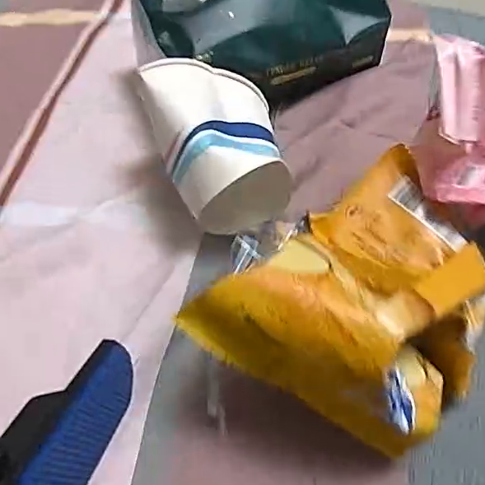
which is narrower irl: the tipped paper cup or the dark green bag at [264, 25]?
Answer:
The tipped paper cup
Which way in the image, up or down, should the robot move the dark green bag at [264, 25] to put it at the crumpled yellow snack bag at [355, 314]?
Answer:
Down
hey, quick one: if someone slid the dark green bag at [264, 25] over to the crumpled yellow snack bag at [355, 314], would it be getting closer to the camera or farther from it?
Answer:
Closer
Using the tipped paper cup as the origin, is the crumpled yellow snack bag at [355, 314] up or down along the image's vertical axis?
Answer:
Down
Judging by the photo, is the pink bag at [478, 141] more to the left or more to the right than the crumpled yellow snack bag at [355, 314]?
Answer:
Right
The pink bag at [478, 141] is the goal: which vertical direction on screen gets the crumpled yellow snack bag at [355, 314] there?
Answer:
Up
Relative to the crumpled yellow snack bag at [355, 314], tell me if the tipped paper cup is right or left in the image.
Answer:
Left
